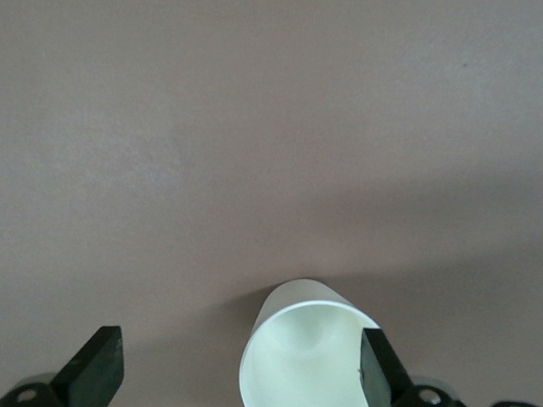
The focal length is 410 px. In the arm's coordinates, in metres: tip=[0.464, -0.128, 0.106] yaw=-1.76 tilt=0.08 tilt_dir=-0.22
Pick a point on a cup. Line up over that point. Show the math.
Cup: pixel (320, 344)
Where the gripper would land: (252, 285)
Offset right in the picture ≈ 0.047 m
Offset up in the picture ≈ -0.041 m
Picture right, in the arm's axes = (cos(yaw), sin(yaw)) = (cos(-1.76), sin(-1.76)) = (-0.188, -0.982)
Picture up, in the arm's axes = (-sin(yaw), cos(yaw)) = (0.982, -0.188)
Move = offset right × picture right + offset up × picture up = 0.047 × (-0.188, -0.982) + (-0.041) × (0.982, -0.188) = (-0.049, -0.038) m
Target = tip + move = (0.464, -0.128) + (-0.049, -0.038) = (0.415, -0.166) m
Length of the move = √((-0.049)² + (-0.038)²) = 0.062 m
Lined up already (within 0.02 m)? 0.062 ≥ 0.02, so no
